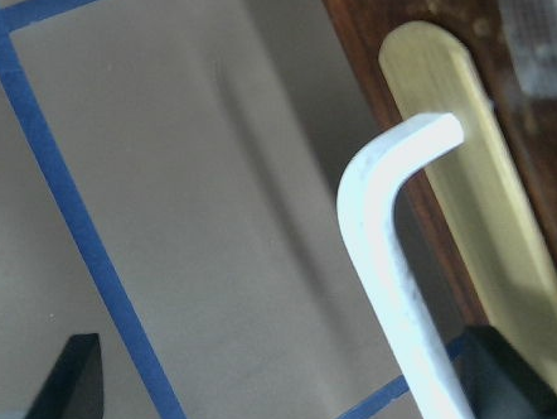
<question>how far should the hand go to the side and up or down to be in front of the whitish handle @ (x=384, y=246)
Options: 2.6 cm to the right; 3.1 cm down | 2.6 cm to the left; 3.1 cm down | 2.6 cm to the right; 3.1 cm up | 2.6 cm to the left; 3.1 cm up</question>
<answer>2.6 cm to the right; 3.1 cm up</answer>
